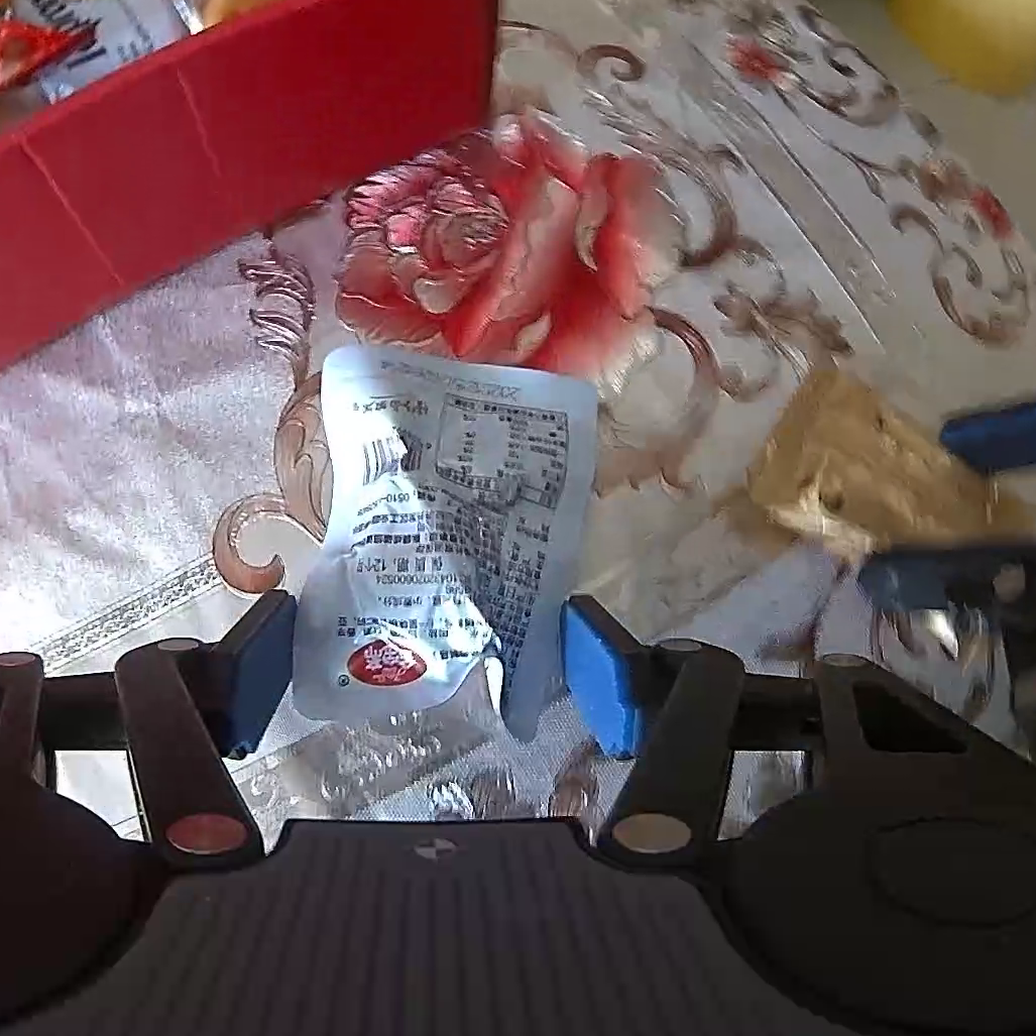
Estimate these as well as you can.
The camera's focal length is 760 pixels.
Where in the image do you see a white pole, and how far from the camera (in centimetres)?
I can't see the white pole here.
how wide the silver snack pouch located at x=446, y=533 is?
5.2 cm
